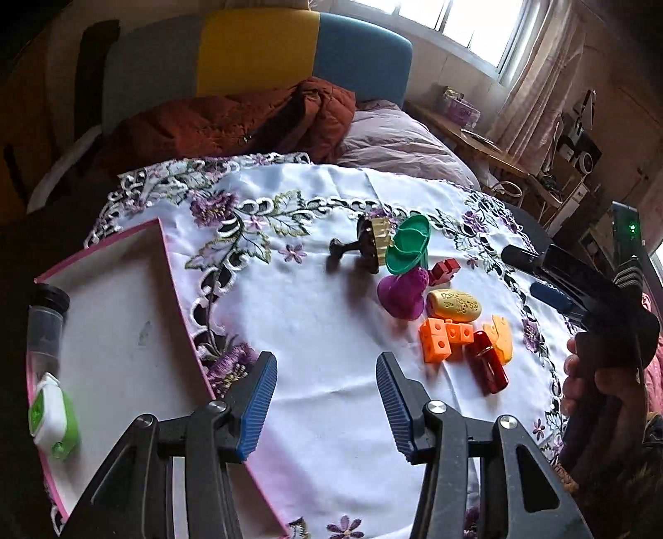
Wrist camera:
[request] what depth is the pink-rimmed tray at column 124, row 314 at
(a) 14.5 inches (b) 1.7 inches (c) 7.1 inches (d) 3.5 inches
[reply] c
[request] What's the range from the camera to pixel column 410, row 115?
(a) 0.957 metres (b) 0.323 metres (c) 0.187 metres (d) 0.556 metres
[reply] a
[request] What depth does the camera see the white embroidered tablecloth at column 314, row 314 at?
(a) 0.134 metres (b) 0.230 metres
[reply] b
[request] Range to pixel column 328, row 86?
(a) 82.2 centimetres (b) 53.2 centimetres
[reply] b
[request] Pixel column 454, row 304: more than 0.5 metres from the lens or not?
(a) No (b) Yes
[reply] a
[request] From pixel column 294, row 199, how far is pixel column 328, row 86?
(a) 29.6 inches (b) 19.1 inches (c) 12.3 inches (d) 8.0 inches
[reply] b
